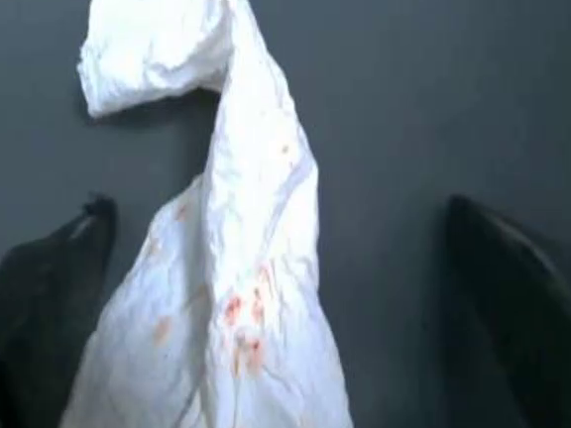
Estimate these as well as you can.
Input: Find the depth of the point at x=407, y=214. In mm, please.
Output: 121 millimeters
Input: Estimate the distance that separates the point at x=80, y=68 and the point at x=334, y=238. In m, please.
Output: 0.075 meters
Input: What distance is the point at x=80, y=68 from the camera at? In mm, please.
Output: 126 millimeters
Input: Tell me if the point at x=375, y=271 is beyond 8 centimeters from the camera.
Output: yes
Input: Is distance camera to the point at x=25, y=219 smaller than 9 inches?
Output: yes
